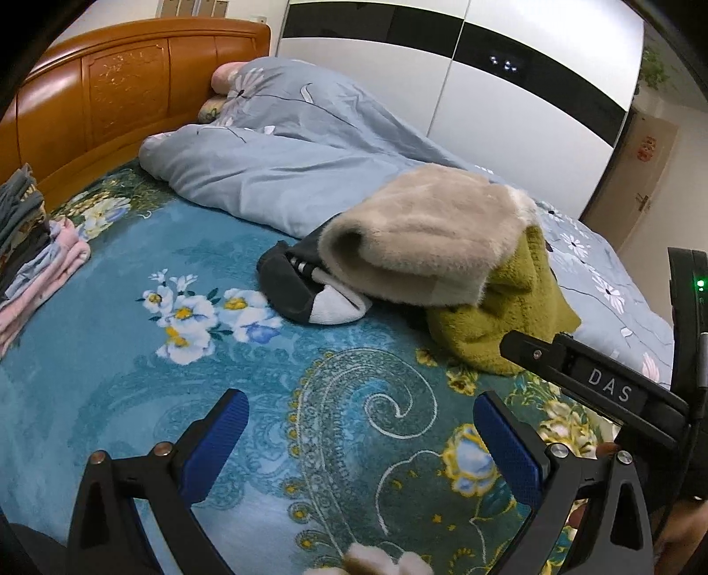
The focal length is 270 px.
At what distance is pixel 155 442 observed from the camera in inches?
7.30

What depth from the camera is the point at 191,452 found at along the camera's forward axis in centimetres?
6.2

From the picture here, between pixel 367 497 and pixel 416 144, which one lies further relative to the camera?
pixel 416 144

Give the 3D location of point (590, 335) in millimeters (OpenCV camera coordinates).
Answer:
(406, 54, 349)

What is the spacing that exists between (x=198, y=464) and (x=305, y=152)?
0.616m

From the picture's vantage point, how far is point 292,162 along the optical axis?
1.666 ft

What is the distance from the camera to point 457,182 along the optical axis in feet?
1.078

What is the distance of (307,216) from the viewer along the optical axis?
0.448 meters

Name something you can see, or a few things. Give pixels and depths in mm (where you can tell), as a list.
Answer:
- beige fleece garment (424, 234): 274 mm
- olive knitted sweater (500, 319): 297 mm
- wooden headboard (102, 102)
- rumpled grey-blue duvet (283, 163): 498 mm
- blue floral bedspread (132, 367): 229 mm

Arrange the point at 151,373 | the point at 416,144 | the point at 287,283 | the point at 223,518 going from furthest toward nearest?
the point at 416,144
the point at 287,283
the point at 151,373
the point at 223,518

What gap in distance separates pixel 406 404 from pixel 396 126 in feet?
2.751

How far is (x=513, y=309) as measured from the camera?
30.4 centimetres

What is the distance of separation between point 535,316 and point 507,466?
1.008ft

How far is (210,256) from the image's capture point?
381 millimetres

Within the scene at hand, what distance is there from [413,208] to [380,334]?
0.154 meters

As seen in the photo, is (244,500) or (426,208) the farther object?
(426,208)

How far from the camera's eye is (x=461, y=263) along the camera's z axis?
0.824 feet

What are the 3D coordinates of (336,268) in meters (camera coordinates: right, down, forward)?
(-0.027, -0.044, 0.324)
